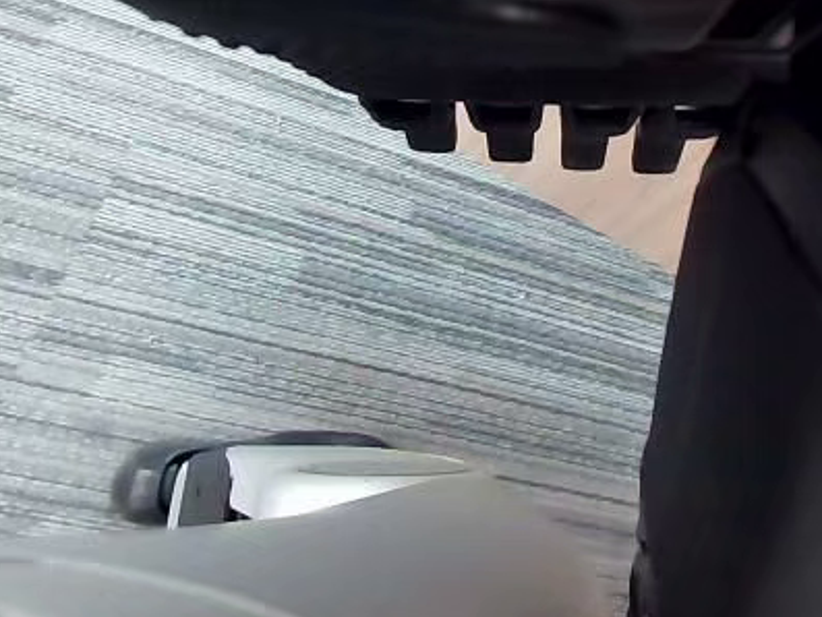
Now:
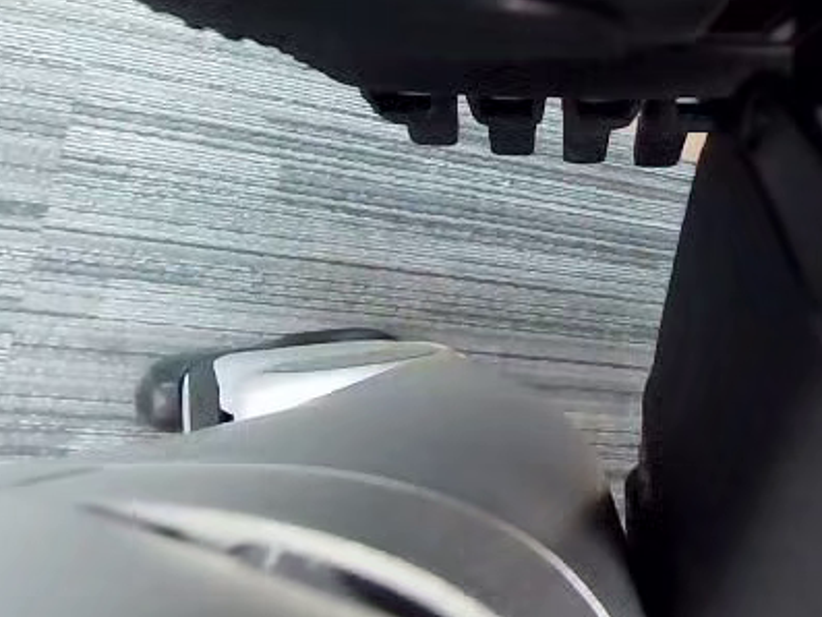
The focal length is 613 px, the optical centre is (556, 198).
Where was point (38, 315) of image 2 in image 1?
[29, 386]
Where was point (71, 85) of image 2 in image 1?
[115, 160]
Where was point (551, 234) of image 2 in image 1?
[561, 352]
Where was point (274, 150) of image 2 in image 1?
[299, 241]
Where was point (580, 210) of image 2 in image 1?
[592, 330]
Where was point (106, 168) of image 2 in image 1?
[132, 243]
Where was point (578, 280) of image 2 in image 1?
[584, 403]
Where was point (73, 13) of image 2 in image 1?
[131, 94]
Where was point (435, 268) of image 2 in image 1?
[441, 375]
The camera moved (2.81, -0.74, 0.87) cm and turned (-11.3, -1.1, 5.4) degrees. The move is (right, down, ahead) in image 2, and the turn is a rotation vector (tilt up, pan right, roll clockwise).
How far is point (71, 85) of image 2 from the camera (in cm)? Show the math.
In image 1: (115, 160)
Lens distortion: small
Corrected for the turn = (115, 160) rotated by (11.3, 1.1, -5.4) degrees = (114, 79)
Disparity in x = 114 - 71 = 43 px
Pixels from centre = 114 - 556 = -442 px
Depth = (focal length * move right - pixels from centre * move ahead) / disparity = (613 * 2.81 - (-442) * 0.87) / 43 = (1722.53 - (-384.54)) / 43 = 2107.07 / 43 = 49.0 cm
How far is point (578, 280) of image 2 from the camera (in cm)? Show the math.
In image 1: (584, 403)
Lens distortion: small
Corrected for the turn = (584, 403) rotated by (11.3, 1.1, -5.4) degrees = (607, 272)
Disparity in x = 607 - 578 = 29 px
Pixels from centre = 607 - 556 = 51 px
Depth = (focal length * move right - pixels from centre * move ahead) / disparity = (613 * 2.81 - 51 * 0.87) / 29 = (1722.53 - 44.37) / 29 = 1678.16 / 29 = 57.9 cm
